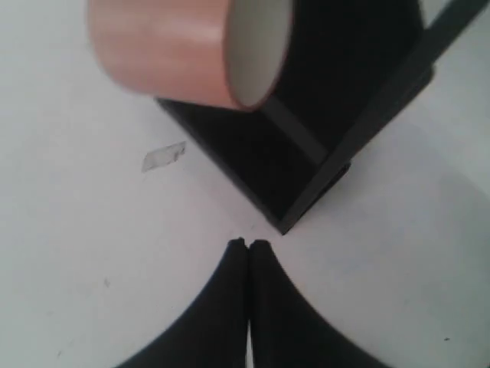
**how far in front of the tool tip is the pink mug at (177, 50), along the approach**
around 0.091 metres

**Shift the hand to face the pink mug at (177, 50): how much over and up or down?**
left 0.034 metres, up 0.060 metres

